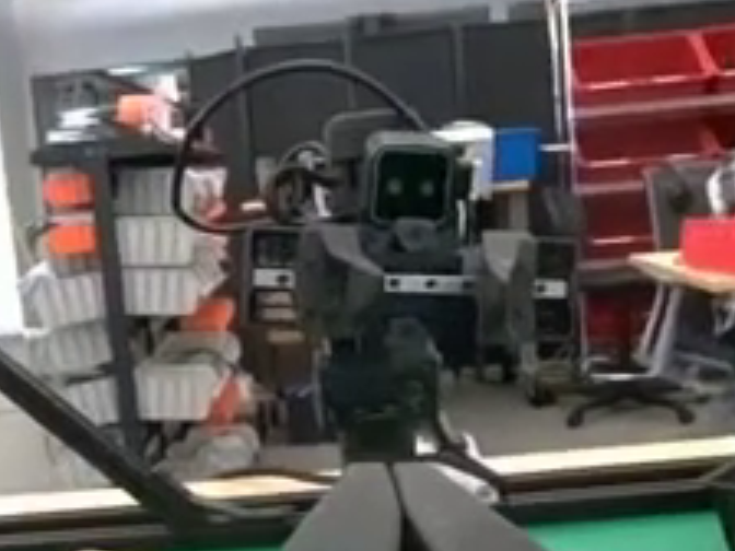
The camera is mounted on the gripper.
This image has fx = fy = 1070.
### Kindly provide the distance between the spot at x=615, y=90 and the spot at x=96, y=303. Give it in m. Digits only.
2.61

### Please report the distance between the lens and the spot at x=96, y=303. Give it in m. Digits only.
2.88

### Which is the more faraway one, the spot at x=408, y=57 or the spot at x=165, y=549?
spot at x=408, y=57

### Could you estimate how far the spot at x=57, y=90 is from the camera in m? Digits only.
5.01

